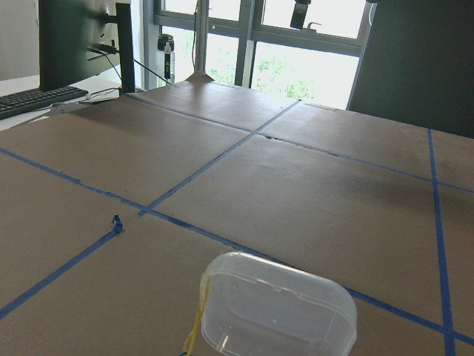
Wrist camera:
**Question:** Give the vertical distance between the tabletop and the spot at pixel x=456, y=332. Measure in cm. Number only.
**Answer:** 0.0

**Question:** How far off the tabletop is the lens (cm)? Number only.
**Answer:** 28.6

